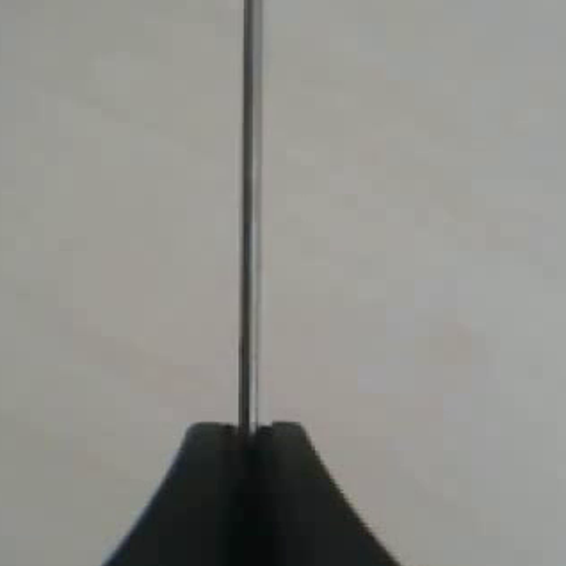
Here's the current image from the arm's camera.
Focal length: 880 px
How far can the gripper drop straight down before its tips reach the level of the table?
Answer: Roughly 4.3 inches
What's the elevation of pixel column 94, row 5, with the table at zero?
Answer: Roughly 0.0 inches
